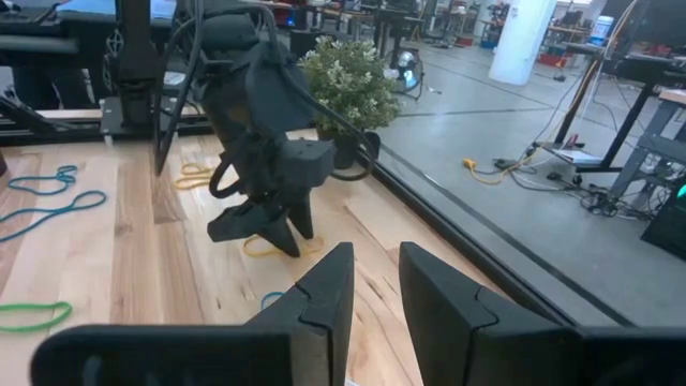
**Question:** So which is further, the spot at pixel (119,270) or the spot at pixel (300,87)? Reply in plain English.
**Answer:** The spot at pixel (119,270) is deeper.

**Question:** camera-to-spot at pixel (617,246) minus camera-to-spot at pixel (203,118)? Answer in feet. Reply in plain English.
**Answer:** Approximately 4.7 feet.

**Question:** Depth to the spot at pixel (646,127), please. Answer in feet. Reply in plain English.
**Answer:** It's about 8.1 feet away.

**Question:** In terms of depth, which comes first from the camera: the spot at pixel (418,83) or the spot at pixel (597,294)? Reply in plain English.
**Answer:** The spot at pixel (597,294) is nearer the lens.

